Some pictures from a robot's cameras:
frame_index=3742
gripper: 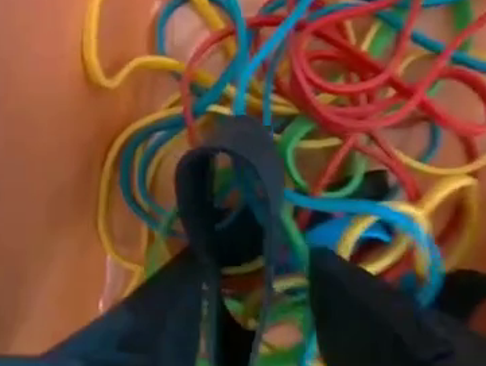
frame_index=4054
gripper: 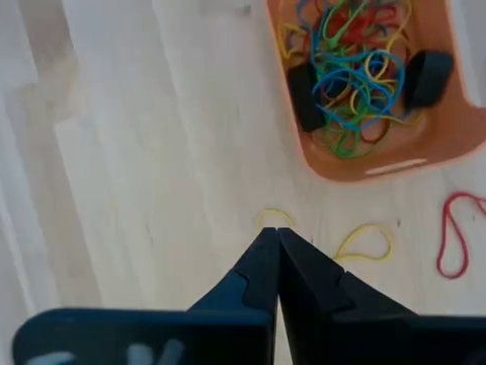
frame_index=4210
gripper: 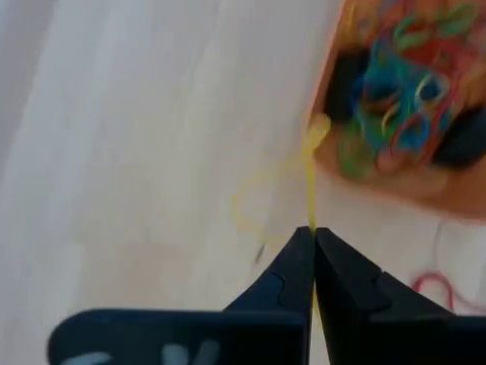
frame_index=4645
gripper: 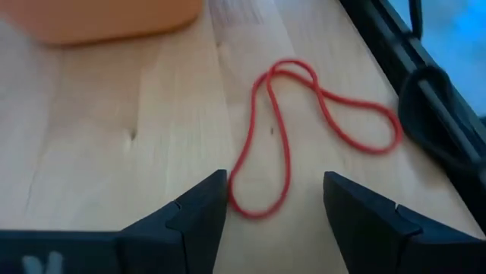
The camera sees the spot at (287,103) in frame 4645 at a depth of 123 mm.
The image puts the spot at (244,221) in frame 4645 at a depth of 97 mm.
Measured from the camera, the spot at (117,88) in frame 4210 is 295 mm away.
